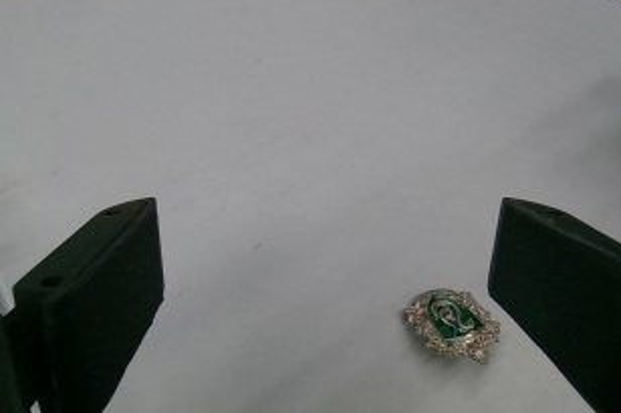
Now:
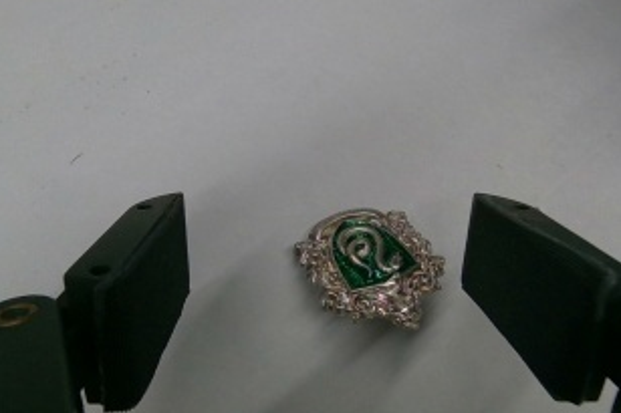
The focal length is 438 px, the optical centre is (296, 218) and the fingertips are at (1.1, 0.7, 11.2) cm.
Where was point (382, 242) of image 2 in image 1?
[460, 311]
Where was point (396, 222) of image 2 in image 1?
[466, 299]
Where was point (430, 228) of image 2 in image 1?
[488, 304]
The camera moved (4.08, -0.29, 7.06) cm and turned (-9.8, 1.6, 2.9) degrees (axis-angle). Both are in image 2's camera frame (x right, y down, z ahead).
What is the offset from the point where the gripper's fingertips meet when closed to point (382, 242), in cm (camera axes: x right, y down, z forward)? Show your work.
Same point in image 1: (460, 311)
Lens distortion: small
With the camera's turn undone = (460, 311) rotated by (9.8, -1.6, -2.9) degrees = (446, 226)
Disparity in x = 446 − 382 = 64 px
Pixels from centre = 446 − 296 = 150 px
Depth = (focal length × move right − pixels from centre × move ahead) ÷ disparity = (438 × 4.08 − 150 × 7.06) ÷ 64 = (1787.04 − 1059) ÷ 64 = 728.04 ÷ 64 = 11.4 cm
Right of the camera = (x − centre x) × depth ÷ focal length = (382 − 296) × 11.4 ÷ 438 = 2.2 cm
Down from the camera = (y − centre y) × depth ÷ focal length = (242 − 218) × 11.4 ÷ 438 = 0.6 cm
From the fingertips = (right, down, depth) − fingertips = (2.2, 0.6, 11.4) − (1.1, 0.7, 11.2) = (1.1, -0.1, 0.2) cm
Between the fingers? yes
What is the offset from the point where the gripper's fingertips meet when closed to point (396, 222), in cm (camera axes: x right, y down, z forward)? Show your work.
Same point in image 1: (466, 299)
Lens distortion: small
With the camera's turn undone = (466, 299) rotated by (9.8, -1.6, -2.9) degrees = (452, 215)
Disparity in x = 452 − 396 = 56 px
Pixels from centre = 452 − 296 = 156 px
Depth = (focal length × move right − pixels from centre × move ahead) ÷ disparity = (438 × 4.08 − 156 × 7.06) ÷ 56 = (1787.04 − 1101.36) ÷ 56 = 685.68 ÷ 56 = 12.2 cm
Right of the camera = (x − centre x) × depth ÷ focal length = (396 − 296) × 12.2 ÷ 438 = 2.8 cm
Down from the camera = (y − centre y) × depth ÷ focal length = (222 − 218) × 12.2 ÷ 438 = 0.1 cm
From the fingertips = (right, down, depth) − fingertips = (2.8, 0.1, 12.2) − (1.1, 0.7, 11.2) = (1.7, -0.6, 1.0) cm
Between the fingers? maybe
